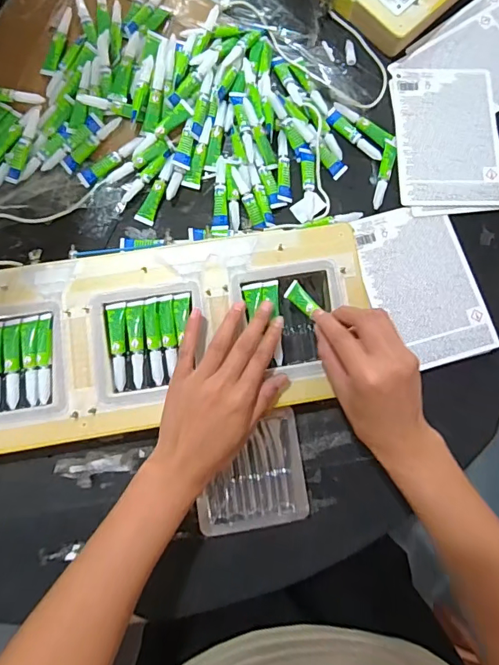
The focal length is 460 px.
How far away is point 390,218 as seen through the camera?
1.584 ft

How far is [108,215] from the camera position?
49.0cm

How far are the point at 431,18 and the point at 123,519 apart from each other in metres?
0.595

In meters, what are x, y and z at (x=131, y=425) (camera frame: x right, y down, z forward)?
(-0.108, 0.081, 0.452)

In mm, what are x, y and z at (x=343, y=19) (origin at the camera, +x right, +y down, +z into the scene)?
(114, -378, 491)

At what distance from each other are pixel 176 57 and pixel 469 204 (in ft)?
1.188

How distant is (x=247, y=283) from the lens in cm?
45.3

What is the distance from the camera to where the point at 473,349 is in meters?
0.474

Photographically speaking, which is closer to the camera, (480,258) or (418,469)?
(418,469)

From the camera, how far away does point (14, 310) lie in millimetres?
455

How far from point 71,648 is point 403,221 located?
0.453 m

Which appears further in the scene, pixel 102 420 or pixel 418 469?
pixel 102 420

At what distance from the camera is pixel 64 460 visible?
19.08 inches

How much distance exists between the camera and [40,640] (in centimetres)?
35.0

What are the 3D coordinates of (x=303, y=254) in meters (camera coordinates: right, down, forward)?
(0.055, -0.082, 0.452)

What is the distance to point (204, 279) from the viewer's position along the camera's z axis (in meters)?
0.449

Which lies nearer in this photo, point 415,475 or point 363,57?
point 415,475

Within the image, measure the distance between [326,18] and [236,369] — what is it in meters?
0.432

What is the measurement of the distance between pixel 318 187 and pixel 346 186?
0.106ft

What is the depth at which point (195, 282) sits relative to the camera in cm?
45.0

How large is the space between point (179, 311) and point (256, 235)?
10.7 cm
